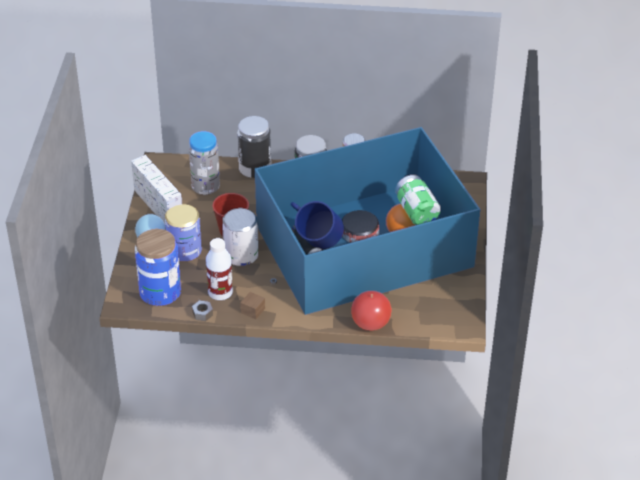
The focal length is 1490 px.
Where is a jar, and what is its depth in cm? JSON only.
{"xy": [157, 267], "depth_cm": 310.2}
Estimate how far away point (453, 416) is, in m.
4.19
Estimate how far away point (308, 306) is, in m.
3.15
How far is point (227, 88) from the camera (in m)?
3.73
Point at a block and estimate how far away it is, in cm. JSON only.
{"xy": [252, 305], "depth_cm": 314.2}
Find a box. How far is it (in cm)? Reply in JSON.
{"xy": [154, 187], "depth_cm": 333.4}
